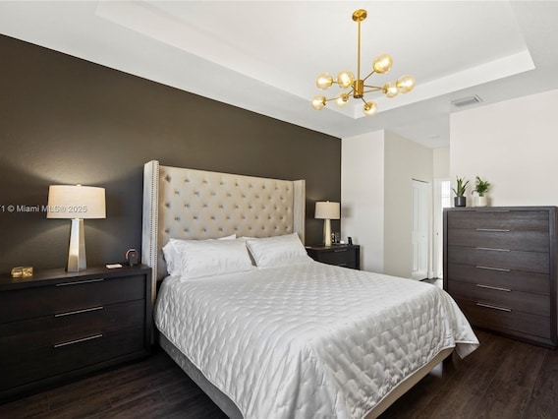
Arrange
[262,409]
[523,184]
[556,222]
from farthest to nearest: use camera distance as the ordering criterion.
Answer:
1. [523,184]
2. [556,222]
3. [262,409]

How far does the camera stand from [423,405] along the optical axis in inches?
74.4

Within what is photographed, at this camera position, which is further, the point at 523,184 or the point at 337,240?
the point at 337,240

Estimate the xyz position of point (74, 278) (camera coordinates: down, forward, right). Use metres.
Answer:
(0.49, 2.05, -1.45)

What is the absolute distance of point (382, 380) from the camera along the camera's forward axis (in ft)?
5.35

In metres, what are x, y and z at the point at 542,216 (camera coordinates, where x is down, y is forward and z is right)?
(0.07, 2.80, 2.50)

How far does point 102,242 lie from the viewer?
257 centimetres

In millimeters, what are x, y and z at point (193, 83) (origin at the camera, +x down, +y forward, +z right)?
(-1285, 2957, -876)

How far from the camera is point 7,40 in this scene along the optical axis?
7.20 ft

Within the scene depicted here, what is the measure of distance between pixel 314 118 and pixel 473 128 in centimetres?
194

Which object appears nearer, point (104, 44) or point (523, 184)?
point (104, 44)

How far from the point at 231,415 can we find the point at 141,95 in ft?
9.08

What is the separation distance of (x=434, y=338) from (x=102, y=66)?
11.6 ft

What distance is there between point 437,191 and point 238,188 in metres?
4.29

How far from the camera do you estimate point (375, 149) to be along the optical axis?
455cm

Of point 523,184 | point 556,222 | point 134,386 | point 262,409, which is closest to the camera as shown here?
point 262,409

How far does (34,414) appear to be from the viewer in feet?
5.73

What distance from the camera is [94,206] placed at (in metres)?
2.22

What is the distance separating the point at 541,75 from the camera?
2749 millimetres

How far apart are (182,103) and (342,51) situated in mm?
1701

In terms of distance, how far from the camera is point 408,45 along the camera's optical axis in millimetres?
2639

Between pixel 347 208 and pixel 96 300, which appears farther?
pixel 347 208

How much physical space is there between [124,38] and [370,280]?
2758 mm
